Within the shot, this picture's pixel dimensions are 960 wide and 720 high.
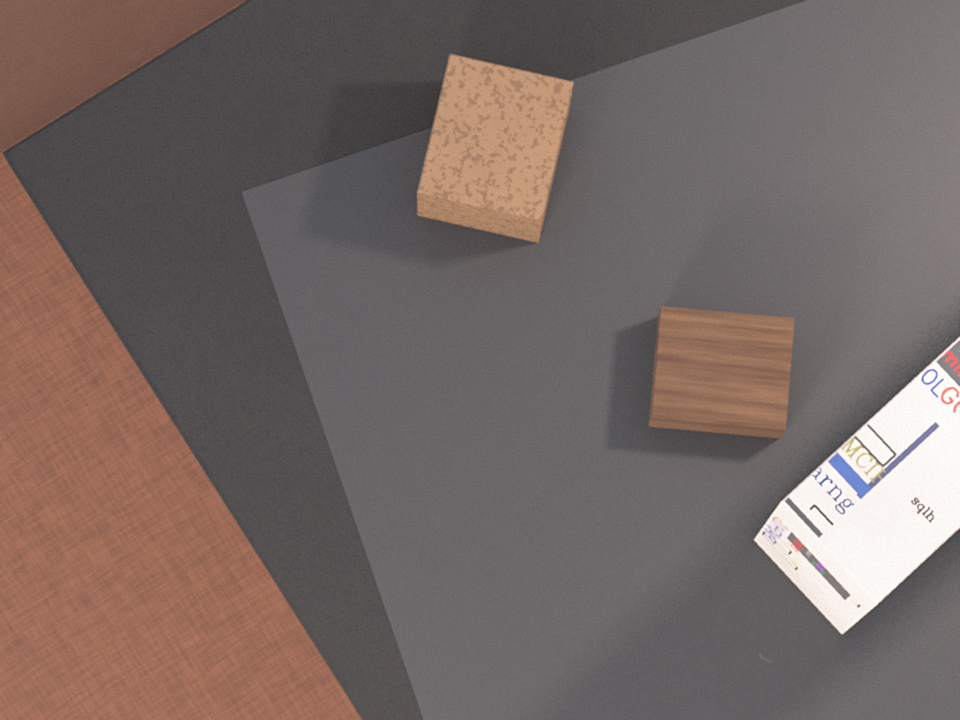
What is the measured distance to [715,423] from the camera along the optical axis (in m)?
1.963

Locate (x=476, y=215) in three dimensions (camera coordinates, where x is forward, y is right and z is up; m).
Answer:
(1.971, -0.002, 0.067)

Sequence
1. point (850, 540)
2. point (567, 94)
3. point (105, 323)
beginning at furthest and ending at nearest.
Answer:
point (105, 323), point (567, 94), point (850, 540)

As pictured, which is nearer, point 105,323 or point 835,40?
point 835,40

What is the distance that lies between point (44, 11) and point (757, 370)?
0.850 m

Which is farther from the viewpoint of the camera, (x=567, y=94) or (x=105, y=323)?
(x=105, y=323)

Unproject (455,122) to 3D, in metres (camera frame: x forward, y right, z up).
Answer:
(1.952, -0.011, 0.110)

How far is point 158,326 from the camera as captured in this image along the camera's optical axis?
199.8 cm

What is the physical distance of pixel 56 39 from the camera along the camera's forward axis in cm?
275.9

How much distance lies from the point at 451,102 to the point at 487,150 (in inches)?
1.10

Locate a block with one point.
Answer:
(721, 372)

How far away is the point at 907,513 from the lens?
1826 mm

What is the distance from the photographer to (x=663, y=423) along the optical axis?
77.89 inches

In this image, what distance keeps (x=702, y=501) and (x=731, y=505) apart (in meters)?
0.014

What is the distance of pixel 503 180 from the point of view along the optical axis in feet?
6.393

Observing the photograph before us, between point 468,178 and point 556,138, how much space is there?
0.147 ft

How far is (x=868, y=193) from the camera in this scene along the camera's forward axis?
2.011m

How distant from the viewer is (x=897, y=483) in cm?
182.8
